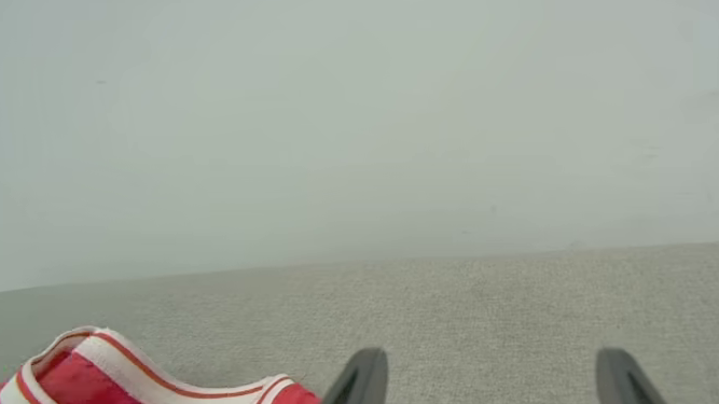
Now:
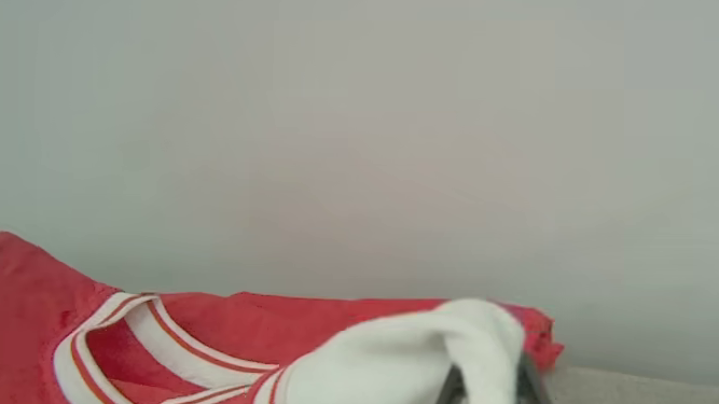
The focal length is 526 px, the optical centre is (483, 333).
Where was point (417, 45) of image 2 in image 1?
[485, 42]
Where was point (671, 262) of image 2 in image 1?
[669, 179]
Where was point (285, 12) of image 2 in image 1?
[398, 30]
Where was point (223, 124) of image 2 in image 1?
[349, 114]
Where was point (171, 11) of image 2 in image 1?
[321, 37]
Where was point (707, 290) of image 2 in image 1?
[698, 199]
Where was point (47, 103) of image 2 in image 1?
[219, 114]
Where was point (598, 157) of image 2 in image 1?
[609, 105]
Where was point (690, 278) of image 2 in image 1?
[684, 190]
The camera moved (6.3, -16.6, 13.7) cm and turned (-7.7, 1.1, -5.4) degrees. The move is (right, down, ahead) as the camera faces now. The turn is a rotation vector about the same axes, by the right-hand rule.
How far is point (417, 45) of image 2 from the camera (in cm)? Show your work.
In image 1: (485, 42)
Lens distortion: small
Corrected for the turn = (485, 42) rotated by (7.7, -1.1, 5.4) degrees = (508, -57)
Disparity in y = -57 - 45 = -102 px
Pixels from centre = -57 - 333 = -390 px
Depth = (focal length · move down - pixels from centre · move ahead) / disparity = (526 · (-16.6) - (-390) · 13.7) / (-102) = (-8731.6 - (-5343)) / (-102) = -3388.6 / (-102) = 33.2 cm
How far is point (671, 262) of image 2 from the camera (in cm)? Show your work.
In image 1: (669, 179)
Lens distortion: small
Corrected for the turn = (669, 179) rotated by (7.7, -1.1, 5.4) degrees = (684, 119)
Disparity in y = 119 - 262 = -143 px
Pixels from centre = 119 - 333 = -214 px
Depth = (focal length · move down - pixels from centre · move ahead) / disparity = (526 · (-16.6) - (-214) · 13.7) / (-143) = (-8731.6 - (-2931.8)) / (-143) = -5799.8 / (-143) = 40.6 cm
